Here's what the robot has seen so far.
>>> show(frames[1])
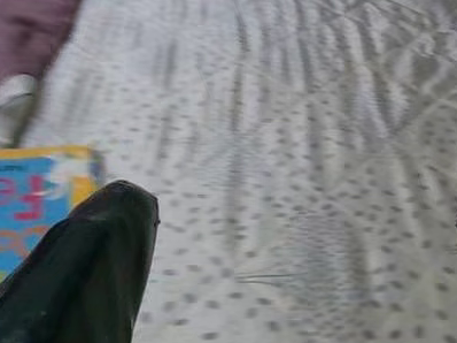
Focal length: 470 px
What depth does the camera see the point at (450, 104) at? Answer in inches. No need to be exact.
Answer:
~18 inches.
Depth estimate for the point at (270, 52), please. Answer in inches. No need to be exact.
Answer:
~21 inches.
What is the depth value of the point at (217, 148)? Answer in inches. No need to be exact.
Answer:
~16 inches.
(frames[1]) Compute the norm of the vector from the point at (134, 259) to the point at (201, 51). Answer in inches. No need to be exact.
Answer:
~18 inches.
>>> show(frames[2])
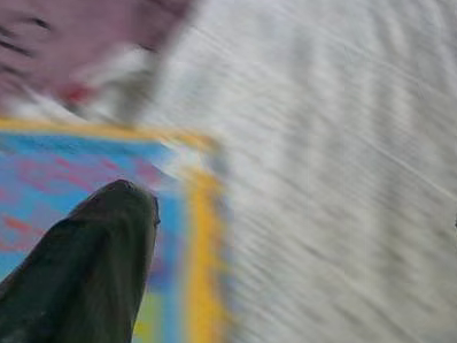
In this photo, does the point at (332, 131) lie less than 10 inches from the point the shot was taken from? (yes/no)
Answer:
No.
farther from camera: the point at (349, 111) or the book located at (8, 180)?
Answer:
The point at (349, 111).
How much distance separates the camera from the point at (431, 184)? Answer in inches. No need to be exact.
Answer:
~11 inches.
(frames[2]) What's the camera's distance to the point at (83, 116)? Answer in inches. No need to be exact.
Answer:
~12 inches.
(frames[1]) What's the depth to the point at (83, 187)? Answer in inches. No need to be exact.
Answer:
~14 inches.
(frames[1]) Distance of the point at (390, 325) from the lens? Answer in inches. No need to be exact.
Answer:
~11 inches.
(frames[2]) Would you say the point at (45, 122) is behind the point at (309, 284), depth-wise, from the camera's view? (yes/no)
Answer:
Yes.
